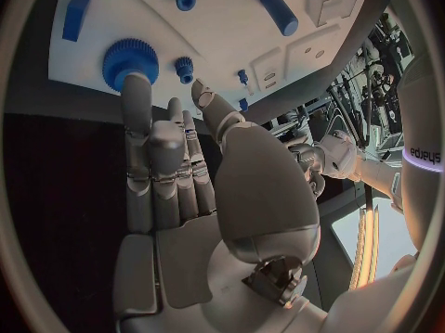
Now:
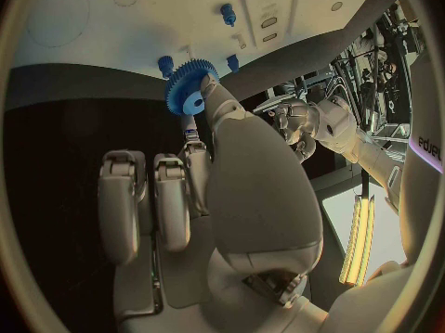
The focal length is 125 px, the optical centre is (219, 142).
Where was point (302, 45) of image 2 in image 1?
[297, 84]
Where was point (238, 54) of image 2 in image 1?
[247, 97]
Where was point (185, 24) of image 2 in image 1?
[214, 82]
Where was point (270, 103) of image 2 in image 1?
[275, 131]
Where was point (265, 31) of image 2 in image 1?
[267, 81]
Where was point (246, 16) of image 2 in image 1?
[254, 74]
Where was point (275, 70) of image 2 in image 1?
[277, 105]
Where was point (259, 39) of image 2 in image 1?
[263, 87]
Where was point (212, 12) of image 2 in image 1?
[232, 75]
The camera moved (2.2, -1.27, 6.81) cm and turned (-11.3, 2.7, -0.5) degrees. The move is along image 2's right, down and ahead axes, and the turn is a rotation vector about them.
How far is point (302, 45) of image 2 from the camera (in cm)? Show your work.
Match in image 1: (297, 84)
Lens distortion: too large to triangulate
Estimated depth: about 22.9 cm
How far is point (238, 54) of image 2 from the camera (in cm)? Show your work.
Match in image 1: (247, 97)
Lens distortion: too large to triangulate
Estimated depth: about 21.4 cm
